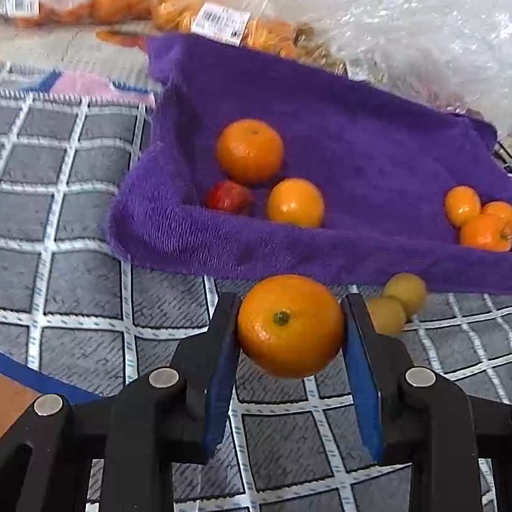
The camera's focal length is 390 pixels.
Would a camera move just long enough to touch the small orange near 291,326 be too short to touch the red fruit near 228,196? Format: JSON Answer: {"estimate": "yes"}
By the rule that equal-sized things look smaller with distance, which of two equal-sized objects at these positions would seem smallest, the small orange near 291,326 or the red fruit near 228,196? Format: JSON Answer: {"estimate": "the red fruit"}
